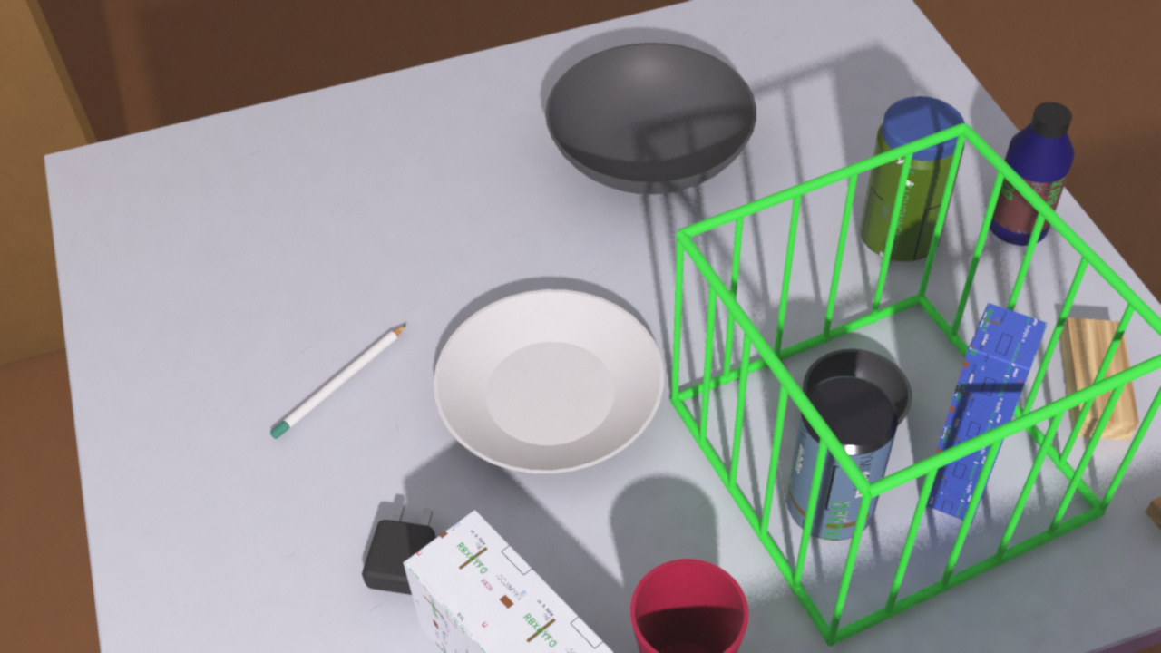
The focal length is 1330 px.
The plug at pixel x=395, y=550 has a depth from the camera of nine hundred sixty-six millimetres.
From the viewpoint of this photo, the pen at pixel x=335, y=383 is one thousand eighty-six millimetres away.
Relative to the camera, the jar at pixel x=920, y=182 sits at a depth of one thousand seventy-eight millimetres.
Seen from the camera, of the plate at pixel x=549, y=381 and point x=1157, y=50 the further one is point x=1157, y=50.
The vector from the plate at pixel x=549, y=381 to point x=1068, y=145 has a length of four hundred seventy-one millimetres.
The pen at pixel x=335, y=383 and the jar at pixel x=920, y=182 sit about five hundred three millimetres from each other.
